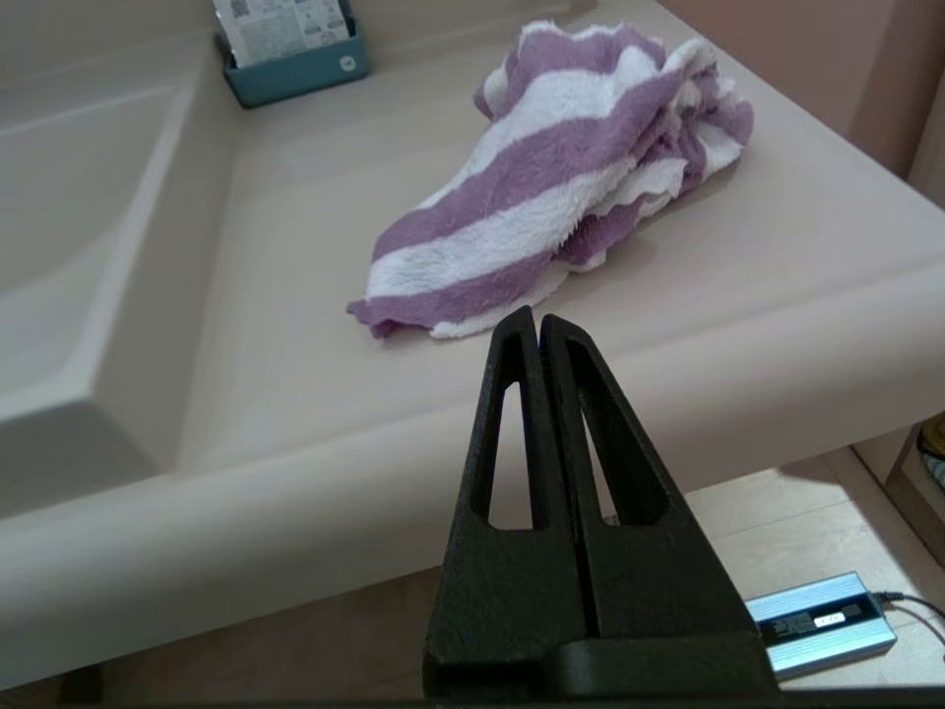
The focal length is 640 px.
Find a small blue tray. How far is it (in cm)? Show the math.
Position in the image: (286, 77)
Endpoints: (235, 94), (362, 35)
Size in the image = sqrt((362 - 235)**2 + (94 - 35)**2) = 140 px
Real size ~ 11.4 cm
Depth = focal length * real size / size in the image = 640 * 11.4 / 140 = 52.1 cm
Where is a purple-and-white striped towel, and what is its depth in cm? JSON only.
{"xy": [619, 119], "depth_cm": 28.3}
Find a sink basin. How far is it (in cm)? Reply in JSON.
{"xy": [46, 190], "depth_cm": 45.5}
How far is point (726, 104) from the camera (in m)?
0.342
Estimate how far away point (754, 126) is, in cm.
38.5
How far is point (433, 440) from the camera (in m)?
0.268
